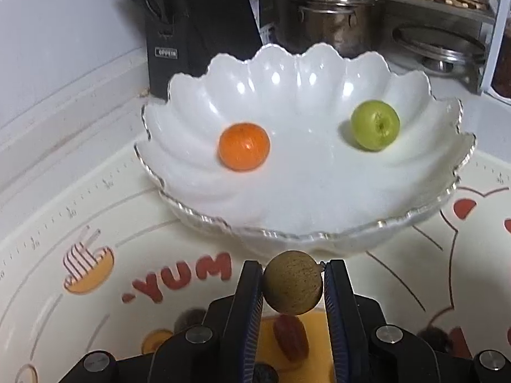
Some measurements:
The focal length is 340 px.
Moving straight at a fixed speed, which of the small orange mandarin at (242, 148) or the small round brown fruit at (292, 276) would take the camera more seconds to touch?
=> the small orange mandarin
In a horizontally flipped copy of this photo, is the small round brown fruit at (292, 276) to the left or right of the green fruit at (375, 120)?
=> right
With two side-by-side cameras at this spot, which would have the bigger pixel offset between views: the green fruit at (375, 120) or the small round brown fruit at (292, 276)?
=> the small round brown fruit
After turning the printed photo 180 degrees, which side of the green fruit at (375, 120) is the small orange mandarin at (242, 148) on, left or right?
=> right
